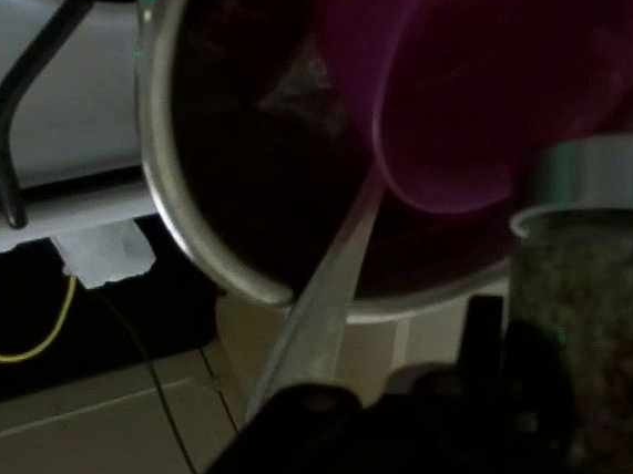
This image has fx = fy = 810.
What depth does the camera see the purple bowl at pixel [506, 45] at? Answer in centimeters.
24.9
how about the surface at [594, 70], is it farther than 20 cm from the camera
Yes.
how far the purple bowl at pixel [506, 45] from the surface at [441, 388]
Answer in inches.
6.2
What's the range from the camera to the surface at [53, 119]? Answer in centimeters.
33.1
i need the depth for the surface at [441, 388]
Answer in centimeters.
12.1
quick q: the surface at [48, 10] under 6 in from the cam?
No.
